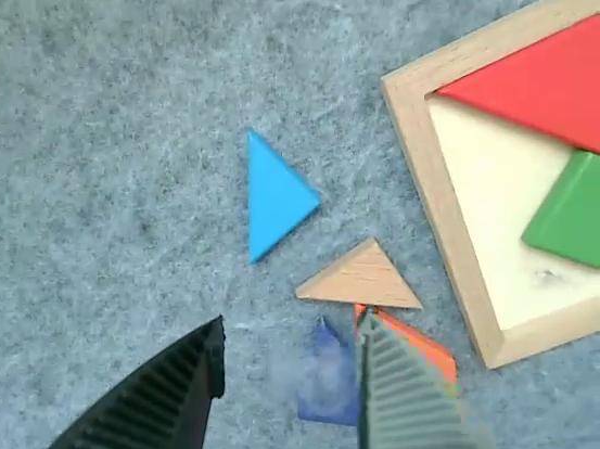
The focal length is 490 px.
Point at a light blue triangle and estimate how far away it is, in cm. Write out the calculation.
Location: (278, 199)
Endpoints: (247, 196), (319, 195)
Size in the image = sqrt((319 - 247)**2 + (196 - 195)**2) = 72 px
Real size ~ 2.4 cm
Depth = focal length * real size / size in the image = 490 * 2.4 / 72 = 16.3 cm
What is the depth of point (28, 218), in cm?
17.8
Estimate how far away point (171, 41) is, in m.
0.153
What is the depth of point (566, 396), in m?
0.208
